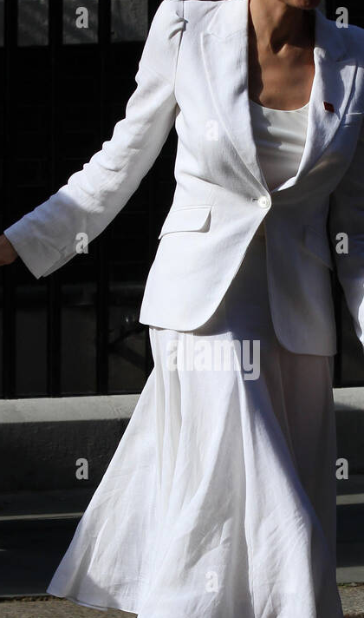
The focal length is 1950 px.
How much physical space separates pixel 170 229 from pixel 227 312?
242mm

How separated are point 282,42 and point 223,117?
24 centimetres

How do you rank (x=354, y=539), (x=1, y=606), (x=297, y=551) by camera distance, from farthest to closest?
(x=354, y=539), (x=1, y=606), (x=297, y=551)

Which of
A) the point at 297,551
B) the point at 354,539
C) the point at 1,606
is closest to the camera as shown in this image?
the point at 297,551

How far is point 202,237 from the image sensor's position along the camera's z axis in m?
3.97

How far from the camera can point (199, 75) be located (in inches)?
158

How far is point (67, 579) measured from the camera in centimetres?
409

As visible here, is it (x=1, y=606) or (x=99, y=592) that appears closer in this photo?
(x=99, y=592)

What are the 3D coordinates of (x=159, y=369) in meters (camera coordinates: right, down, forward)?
(-0.05, 0.12, 4.03)

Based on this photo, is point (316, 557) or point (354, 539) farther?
point (354, 539)

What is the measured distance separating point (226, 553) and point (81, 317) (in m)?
5.96

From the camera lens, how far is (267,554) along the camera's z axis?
386cm

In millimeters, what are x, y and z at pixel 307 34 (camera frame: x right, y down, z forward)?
(261, -571, 4101)

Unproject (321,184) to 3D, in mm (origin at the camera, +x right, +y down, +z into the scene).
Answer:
(284, -254, 4002)

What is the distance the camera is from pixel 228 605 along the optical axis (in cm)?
387

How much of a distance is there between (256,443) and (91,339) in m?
5.81

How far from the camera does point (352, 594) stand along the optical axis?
5754 mm

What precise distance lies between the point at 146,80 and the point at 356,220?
1.73 feet

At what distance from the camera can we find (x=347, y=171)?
4.07 m

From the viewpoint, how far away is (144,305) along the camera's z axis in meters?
4.15

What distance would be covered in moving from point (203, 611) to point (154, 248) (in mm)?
3997

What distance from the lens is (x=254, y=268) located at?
13.0ft
